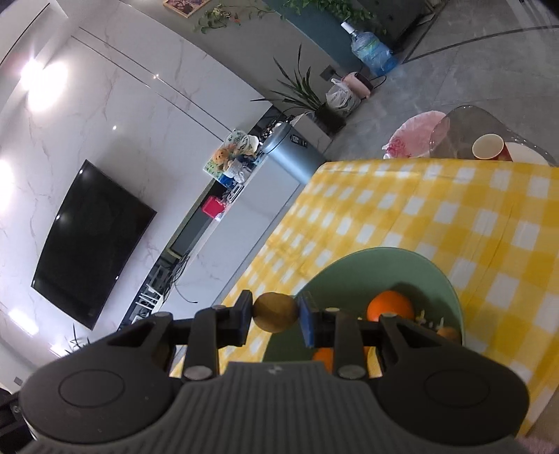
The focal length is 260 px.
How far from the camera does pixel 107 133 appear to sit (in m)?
1.563

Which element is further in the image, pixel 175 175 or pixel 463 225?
pixel 175 175

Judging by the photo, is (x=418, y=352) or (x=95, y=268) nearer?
(x=418, y=352)

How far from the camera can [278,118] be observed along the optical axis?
6.306 ft

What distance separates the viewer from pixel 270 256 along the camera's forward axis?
57.2 centimetres

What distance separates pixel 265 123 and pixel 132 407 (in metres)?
2.088

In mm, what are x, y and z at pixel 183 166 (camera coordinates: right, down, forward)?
(-679, -507, 1807)

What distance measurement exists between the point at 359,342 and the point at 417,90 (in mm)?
1738

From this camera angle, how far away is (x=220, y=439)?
0.037 meters

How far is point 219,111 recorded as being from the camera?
179.7 cm

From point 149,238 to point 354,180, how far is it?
1.754 m

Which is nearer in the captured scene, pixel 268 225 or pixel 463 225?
pixel 463 225

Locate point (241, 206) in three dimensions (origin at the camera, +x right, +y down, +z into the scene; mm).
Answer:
(-230, -192, 1747)

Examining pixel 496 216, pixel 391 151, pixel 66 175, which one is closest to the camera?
pixel 496 216

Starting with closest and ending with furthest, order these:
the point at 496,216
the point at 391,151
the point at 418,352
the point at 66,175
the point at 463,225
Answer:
the point at 418,352 < the point at 496,216 < the point at 463,225 < the point at 391,151 < the point at 66,175

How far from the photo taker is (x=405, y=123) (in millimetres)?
746

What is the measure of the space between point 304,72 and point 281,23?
0.531 metres

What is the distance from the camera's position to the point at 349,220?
1.364ft

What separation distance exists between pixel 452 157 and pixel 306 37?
2.033 m

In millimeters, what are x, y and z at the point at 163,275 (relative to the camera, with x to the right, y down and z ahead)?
(-876, 317, 1914)

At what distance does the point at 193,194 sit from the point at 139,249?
601mm

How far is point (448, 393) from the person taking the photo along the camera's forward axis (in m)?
0.043

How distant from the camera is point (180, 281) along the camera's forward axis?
5.639ft
